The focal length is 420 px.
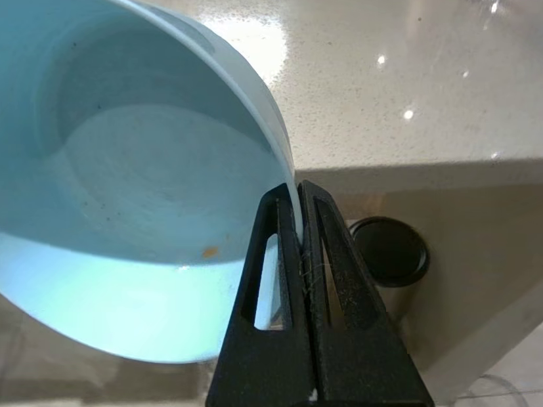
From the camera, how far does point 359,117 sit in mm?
444

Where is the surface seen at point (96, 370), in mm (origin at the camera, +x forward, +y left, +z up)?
(1084, 462, -442)

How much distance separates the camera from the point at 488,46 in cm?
55.6

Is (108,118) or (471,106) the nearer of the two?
(108,118)

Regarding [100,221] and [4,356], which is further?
[4,356]

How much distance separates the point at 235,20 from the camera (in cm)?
58.1

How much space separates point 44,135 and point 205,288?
0.087 meters

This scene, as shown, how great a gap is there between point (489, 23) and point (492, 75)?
0.456 ft

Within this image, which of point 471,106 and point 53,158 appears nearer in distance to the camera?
point 53,158

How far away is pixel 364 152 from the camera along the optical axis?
1.335 ft

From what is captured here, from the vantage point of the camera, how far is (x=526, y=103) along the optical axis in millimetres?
472

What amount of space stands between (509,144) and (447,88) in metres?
0.103

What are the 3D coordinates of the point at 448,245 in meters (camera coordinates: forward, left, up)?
(0.932, -0.389, -0.094)

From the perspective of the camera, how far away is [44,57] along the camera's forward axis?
5.54 inches

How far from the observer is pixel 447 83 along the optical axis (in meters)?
0.494

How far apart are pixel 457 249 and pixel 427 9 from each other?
0.497 metres

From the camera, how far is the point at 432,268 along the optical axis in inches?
39.80
